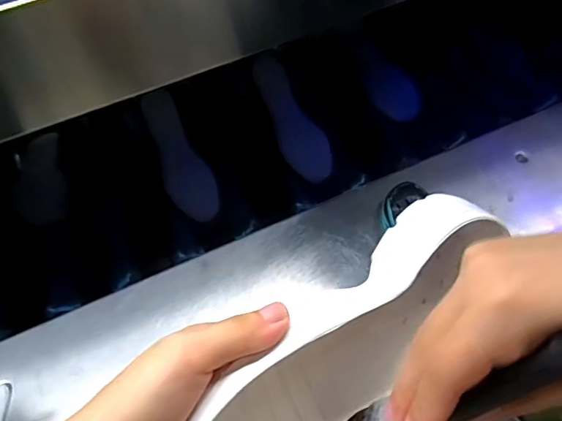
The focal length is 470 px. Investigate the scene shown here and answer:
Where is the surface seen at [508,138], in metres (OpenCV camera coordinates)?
(0.358, -0.113, 0.732)

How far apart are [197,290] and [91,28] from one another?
0.412 m

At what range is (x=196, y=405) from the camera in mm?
198

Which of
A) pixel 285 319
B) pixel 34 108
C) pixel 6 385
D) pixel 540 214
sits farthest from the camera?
pixel 34 108

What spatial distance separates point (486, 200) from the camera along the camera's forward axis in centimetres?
68.1

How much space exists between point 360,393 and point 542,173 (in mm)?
585

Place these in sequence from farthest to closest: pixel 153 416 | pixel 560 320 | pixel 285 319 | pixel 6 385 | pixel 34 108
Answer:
pixel 34 108
pixel 6 385
pixel 285 319
pixel 153 416
pixel 560 320

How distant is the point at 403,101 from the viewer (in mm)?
804

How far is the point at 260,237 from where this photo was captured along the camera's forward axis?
2.101 ft

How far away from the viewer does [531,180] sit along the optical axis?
2.284ft

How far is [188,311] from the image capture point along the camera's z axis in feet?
1.975

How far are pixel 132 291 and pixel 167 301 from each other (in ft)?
0.154

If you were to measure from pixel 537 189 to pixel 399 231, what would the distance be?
51.3cm

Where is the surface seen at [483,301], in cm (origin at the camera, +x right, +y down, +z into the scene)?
(7.4, 3.3, 17.0)

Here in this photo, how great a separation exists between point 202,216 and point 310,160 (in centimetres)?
19.8

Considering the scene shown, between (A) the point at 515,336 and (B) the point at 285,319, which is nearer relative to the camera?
(A) the point at 515,336

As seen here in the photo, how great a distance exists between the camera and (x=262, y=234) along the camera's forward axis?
64.3 cm

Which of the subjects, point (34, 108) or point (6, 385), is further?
point (34, 108)

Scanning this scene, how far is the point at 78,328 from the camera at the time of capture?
59.1 centimetres

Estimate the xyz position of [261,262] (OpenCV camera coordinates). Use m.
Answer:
(-0.026, 0.071, 0.629)

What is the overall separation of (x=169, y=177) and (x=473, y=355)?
60.9 centimetres

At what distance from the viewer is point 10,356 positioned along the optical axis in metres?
0.583
